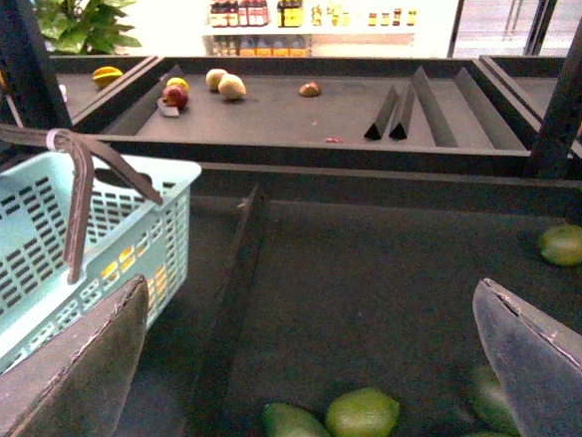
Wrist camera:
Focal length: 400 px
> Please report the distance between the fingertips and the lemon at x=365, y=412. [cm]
38.9 cm
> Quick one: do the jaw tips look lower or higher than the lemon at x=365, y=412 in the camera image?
higher
